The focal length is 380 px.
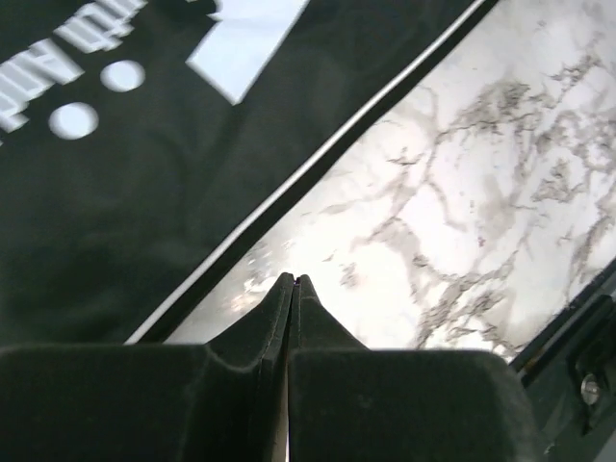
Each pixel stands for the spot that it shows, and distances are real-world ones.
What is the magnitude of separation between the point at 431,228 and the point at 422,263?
0.03 meters

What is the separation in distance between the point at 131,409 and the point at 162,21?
0.504 ft

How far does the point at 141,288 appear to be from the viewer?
0.16 meters

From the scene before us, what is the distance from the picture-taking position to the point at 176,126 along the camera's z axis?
0.14m

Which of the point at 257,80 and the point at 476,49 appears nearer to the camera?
the point at 257,80

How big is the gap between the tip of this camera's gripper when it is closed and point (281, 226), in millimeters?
67

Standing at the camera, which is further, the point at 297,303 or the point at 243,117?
the point at 243,117

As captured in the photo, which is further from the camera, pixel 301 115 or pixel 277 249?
pixel 277 249

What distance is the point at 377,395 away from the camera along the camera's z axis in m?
0.03

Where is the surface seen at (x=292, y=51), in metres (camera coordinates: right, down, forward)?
(-0.008, -0.083, 0.170)

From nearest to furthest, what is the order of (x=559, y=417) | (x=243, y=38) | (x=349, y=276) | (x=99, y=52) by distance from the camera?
(x=99, y=52) < (x=243, y=38) < (x=349, y=276) < (x=559, y=417)

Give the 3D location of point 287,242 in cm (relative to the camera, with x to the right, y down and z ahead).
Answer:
(-1.3, 0.4, 21.3)

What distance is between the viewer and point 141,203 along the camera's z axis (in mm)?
146

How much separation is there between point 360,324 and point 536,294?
197mm

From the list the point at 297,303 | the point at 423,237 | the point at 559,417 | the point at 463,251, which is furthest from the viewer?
the point at 559,417

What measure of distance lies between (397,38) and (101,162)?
0.538 feet

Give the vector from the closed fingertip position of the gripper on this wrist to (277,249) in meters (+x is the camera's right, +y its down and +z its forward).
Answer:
(-0.012, -0.011, 0.060)

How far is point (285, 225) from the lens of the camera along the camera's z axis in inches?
8.36

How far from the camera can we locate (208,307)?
190 mm

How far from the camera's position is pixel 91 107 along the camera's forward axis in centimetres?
13.3

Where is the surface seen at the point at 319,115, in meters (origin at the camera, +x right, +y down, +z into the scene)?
(0.004, -0.057, 0.179)

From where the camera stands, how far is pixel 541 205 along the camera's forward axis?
1.114 feet

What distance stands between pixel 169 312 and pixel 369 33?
0.17 m

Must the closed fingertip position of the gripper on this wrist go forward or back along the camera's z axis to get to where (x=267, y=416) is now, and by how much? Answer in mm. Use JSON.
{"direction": "back", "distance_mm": 86}

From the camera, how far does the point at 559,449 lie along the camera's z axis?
34.4cm

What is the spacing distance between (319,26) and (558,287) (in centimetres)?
32.5

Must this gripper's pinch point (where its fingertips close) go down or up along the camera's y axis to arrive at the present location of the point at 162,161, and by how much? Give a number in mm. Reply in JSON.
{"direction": "up", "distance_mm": 47}
